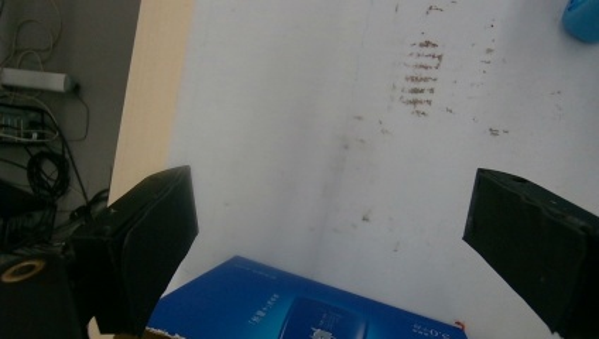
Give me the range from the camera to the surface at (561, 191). Looks like 10.7 inches.
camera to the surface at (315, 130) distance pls I'd estimate 12.7 inches.
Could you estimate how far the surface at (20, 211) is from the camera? It's roughly 45.9 inches from the lens.
